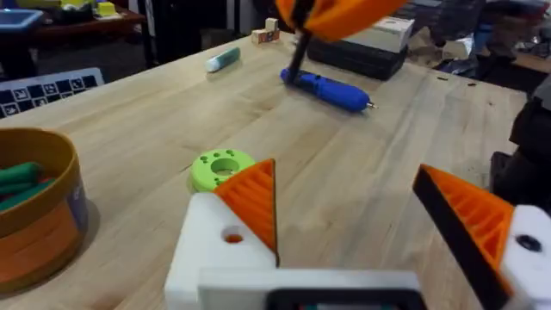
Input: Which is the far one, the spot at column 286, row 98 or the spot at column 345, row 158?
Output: The spot at column 286, row 98.
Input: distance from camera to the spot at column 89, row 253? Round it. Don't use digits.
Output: Thirty-two centimetres.
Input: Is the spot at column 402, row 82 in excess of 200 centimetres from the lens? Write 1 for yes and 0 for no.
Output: 0
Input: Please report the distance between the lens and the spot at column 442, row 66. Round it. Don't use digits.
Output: One hundred twenty-seven centimetres.
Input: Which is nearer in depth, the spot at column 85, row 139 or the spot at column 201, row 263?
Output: The spot at column 201, row 263.
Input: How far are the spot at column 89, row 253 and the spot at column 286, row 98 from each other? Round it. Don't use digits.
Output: Forty-five centimetres.
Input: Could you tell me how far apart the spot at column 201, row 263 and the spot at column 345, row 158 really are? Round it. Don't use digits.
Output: Forty-one centimetres.
